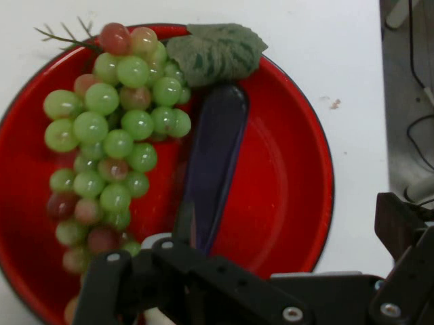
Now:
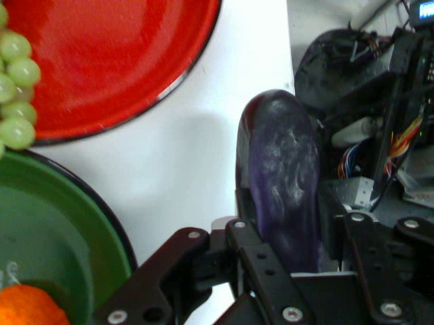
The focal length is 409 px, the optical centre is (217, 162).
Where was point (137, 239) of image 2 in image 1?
out of view
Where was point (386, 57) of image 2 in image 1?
out of view
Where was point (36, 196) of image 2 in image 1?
out of view
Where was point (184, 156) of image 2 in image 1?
out of view
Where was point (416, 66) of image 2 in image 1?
out of view
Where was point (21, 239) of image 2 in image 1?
out of view
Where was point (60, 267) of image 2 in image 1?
out of view
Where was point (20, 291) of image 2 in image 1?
out of view
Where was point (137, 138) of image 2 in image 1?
out of view
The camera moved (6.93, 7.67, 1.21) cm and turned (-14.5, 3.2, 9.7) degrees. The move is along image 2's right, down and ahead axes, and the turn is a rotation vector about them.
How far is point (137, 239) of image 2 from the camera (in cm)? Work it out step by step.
In image 1: out of view, so can't triangulate
Depth by eye ≈ 29.5 cm
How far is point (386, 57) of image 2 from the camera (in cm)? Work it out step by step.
In image 1: out of view, so can't triangulate
Depth by eye ≈ 62.4 cm
